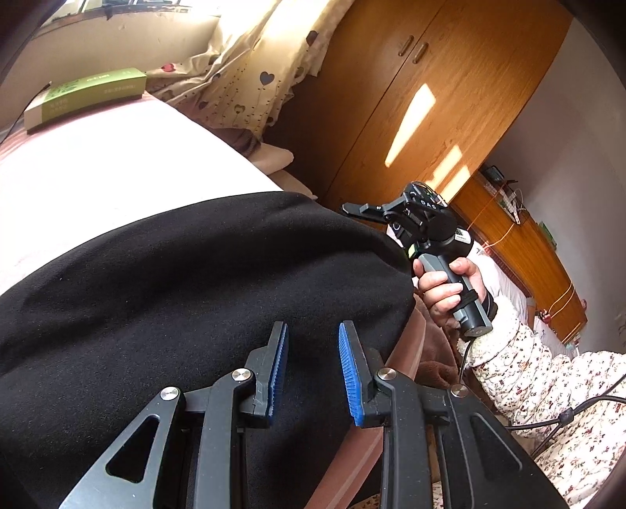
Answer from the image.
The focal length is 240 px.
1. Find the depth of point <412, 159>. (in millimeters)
719mm.
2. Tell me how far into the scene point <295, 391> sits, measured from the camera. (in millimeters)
That's 116mm.
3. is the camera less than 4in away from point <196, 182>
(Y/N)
N
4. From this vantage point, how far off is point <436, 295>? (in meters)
About 0.254m.
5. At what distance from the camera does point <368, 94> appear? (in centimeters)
Close to 67.1cm.
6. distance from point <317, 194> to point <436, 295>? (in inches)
It's about 32.5in.
